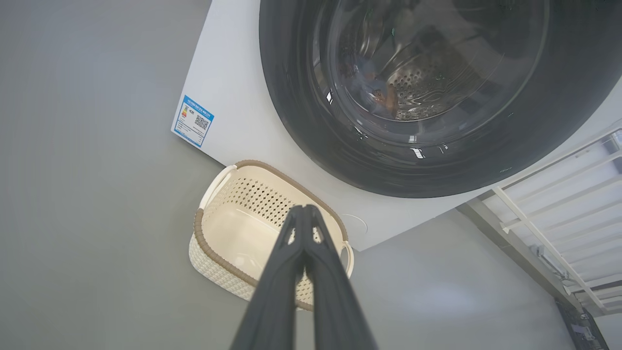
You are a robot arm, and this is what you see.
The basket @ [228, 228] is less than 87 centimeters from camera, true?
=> Yes
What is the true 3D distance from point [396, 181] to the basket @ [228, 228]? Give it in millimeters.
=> 357 millimeters
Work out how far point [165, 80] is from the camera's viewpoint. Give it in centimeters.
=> 62.1 centimeters
